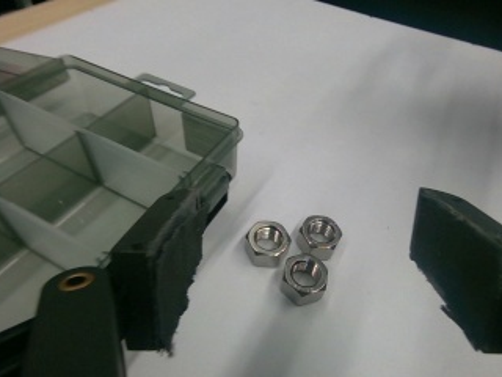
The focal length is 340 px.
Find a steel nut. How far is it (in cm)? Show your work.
Pixel: (320, 233)
Edge pixels: (300, 227), (336, 245)
Apparent span = √((336 - 300)² + (245 - 227)²) = 40 px
Physical span ≈ 2.1 cm
Distance = focal length · physical span / apparent span = 340 · 2.1 / 40 = 17.9 cm
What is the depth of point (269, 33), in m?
0.362
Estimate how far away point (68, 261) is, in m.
0.148
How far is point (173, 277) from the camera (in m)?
0.076
